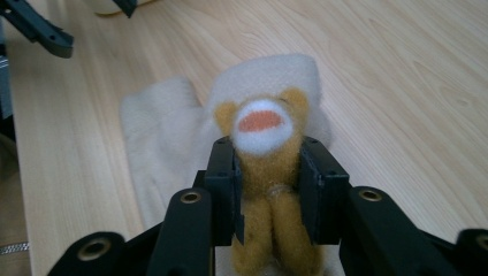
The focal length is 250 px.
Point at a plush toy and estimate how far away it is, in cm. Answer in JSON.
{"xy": [262, 123], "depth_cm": 10.0}
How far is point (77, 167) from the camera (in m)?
0.244
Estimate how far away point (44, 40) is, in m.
0.168
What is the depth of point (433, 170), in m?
0.219
